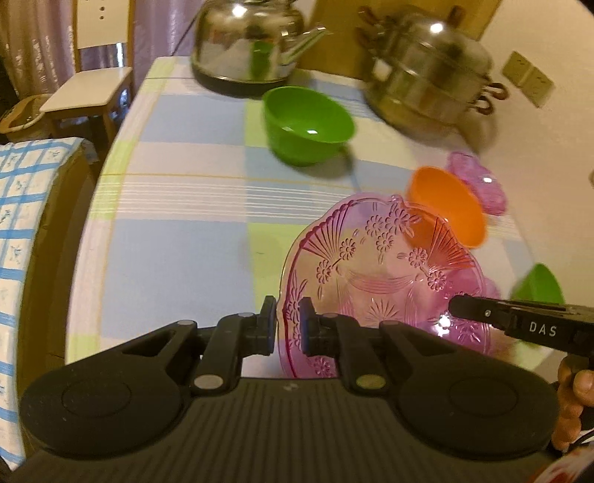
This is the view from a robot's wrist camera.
- Does the checked worktop @ [178, 230] lie farther from the camera than the stacked steel pot @ [431, 74]? Reply YES or NO.
- NO
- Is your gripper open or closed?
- My gripper is nearly closed, with only a narrow gap between its jaws.
- I'd like the distance from the camera to the green bowl @ [306, 123].
- 454 millimetres
- I'd like the distance from the camera to the steel kettle @ [253, 41].
- 403 millimetres
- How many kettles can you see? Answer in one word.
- One
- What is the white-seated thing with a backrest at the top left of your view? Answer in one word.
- Chair
